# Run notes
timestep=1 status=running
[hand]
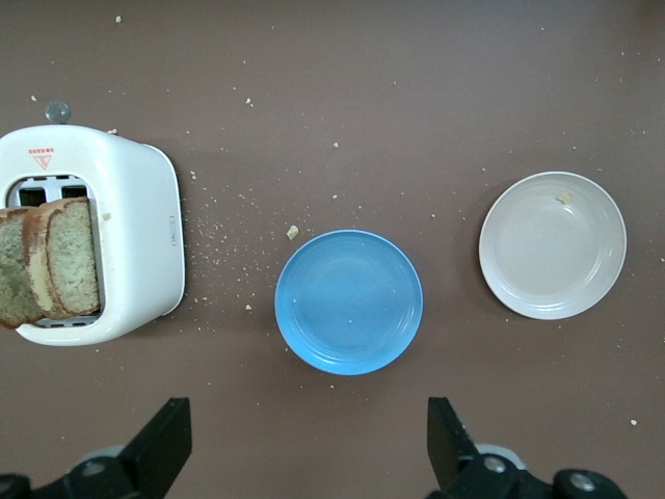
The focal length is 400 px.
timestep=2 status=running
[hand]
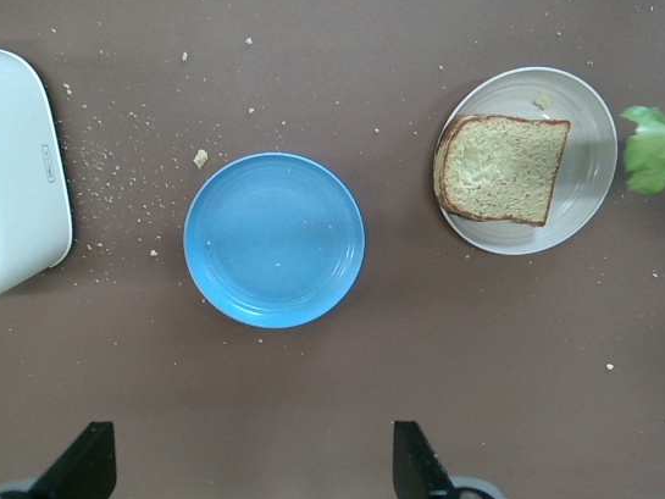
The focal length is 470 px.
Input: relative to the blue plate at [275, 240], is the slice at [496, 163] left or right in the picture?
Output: right
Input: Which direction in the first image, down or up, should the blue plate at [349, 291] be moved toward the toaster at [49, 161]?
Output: up
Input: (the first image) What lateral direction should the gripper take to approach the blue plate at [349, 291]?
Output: right
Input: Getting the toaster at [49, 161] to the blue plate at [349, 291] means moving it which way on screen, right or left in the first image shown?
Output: right
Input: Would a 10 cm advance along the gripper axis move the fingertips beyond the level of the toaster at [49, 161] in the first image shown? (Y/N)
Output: N
